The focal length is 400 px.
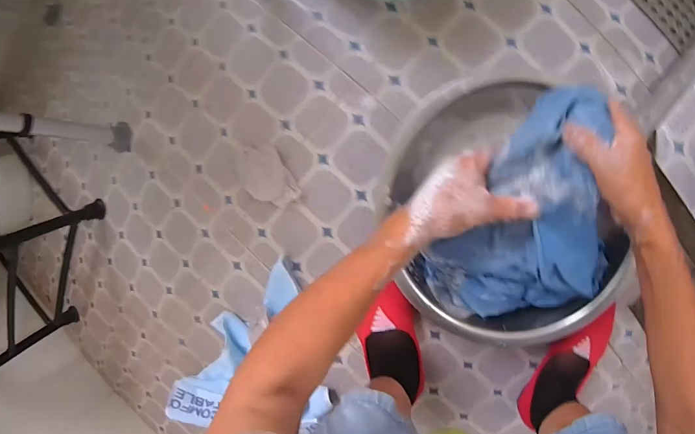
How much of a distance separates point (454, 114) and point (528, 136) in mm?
148

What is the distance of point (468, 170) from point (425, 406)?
0.428 metres

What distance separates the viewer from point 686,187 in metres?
0.336

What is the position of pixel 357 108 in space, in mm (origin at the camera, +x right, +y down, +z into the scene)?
(12, -151, 540)

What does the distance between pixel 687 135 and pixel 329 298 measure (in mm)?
443

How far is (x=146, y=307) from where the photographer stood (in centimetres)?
71.0

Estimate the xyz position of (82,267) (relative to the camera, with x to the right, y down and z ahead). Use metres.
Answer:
(-0.601, 0.097, 0.747)

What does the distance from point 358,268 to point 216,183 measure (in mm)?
355

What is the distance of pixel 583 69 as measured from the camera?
0.445 metres

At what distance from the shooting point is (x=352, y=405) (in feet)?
1.055

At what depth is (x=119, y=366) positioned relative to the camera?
785mm

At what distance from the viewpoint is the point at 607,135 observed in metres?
0.283

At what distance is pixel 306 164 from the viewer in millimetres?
570

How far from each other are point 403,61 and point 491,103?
0.135 meters

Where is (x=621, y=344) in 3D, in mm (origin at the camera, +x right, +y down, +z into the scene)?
(431, 195, 495)

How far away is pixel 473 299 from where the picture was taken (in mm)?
447

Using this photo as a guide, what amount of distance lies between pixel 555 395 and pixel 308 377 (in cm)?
37.4

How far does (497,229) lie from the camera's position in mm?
417
